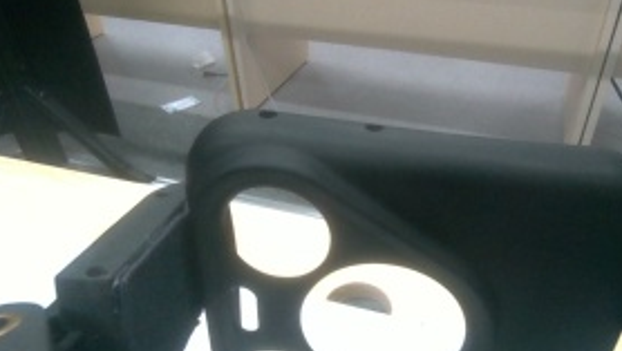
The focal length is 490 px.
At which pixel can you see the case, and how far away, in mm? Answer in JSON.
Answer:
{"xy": [522, 238], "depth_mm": 75}

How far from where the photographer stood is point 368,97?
198.4cm

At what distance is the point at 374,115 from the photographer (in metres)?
1.86

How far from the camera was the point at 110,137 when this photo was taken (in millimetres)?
1584

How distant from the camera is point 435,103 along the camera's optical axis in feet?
6.29

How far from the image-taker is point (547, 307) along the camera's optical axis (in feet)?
0.26

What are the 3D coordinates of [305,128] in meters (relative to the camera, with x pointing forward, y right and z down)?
(0.079, -0.001, -0.008)

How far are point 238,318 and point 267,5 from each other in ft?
5.35

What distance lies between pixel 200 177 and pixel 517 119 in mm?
1904

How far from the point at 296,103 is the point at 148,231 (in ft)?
6.24

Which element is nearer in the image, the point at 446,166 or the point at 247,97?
the point at 446,166

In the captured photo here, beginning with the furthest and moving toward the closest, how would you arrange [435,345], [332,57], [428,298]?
[332,57] → [428,298] → [435,345]

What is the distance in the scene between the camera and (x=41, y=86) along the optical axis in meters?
1.49

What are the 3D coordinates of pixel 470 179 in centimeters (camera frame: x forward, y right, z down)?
(7.3, 2.5, 0.1)

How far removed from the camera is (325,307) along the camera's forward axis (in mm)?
325

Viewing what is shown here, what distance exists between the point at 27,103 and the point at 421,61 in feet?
5.16

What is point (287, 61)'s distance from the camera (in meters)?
2.07

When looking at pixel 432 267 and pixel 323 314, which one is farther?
pixel 323 314
